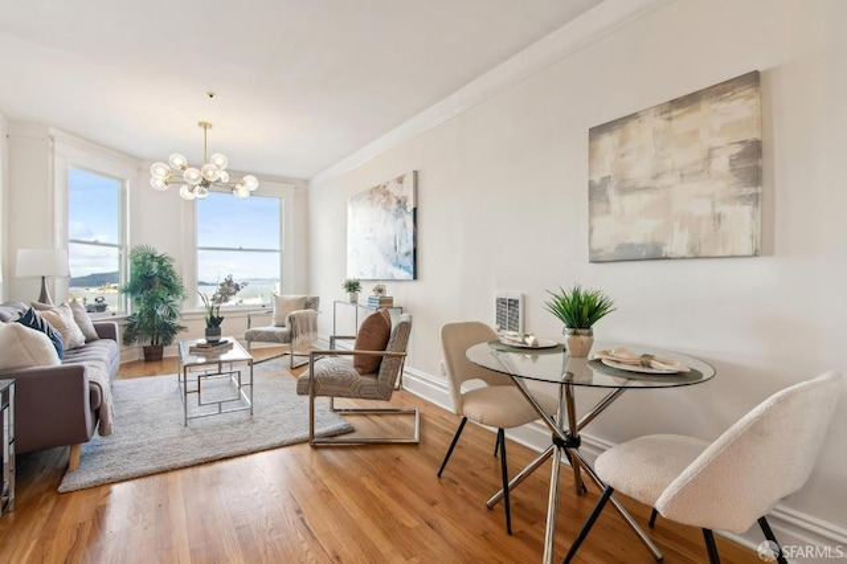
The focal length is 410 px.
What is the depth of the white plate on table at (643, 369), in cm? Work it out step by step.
Edge pixels: (600, 362), (688, 371)
Physical size ≈ 34.0 cm
Apparent size = √((688 − 600)² + (371 − 362)²) = 88 px
Distance = focal length × physical size / apparent size = 410 × 34.0 / 88 = 158.4 cm
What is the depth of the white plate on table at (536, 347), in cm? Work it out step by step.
Edge pixels: (502, 344), (559, 344)
Physical size ≈ 29.9 cm
Apparent size = 559 − 502 = 57 px
Distance = focal length × physical size / apparent size = 410 × 29.9 / 57 = 215.1 cm
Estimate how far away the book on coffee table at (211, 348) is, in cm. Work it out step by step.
Edge pixels: (189, 350), (233, 346)
Physical size ≈ 38.5 cm
Apparent size = √((233 − 189)² + (350 − 346)²) = 44 px
Distance = focal length × physical size / apparent size = 410 × 38.5 / 44 = 358.8 cm
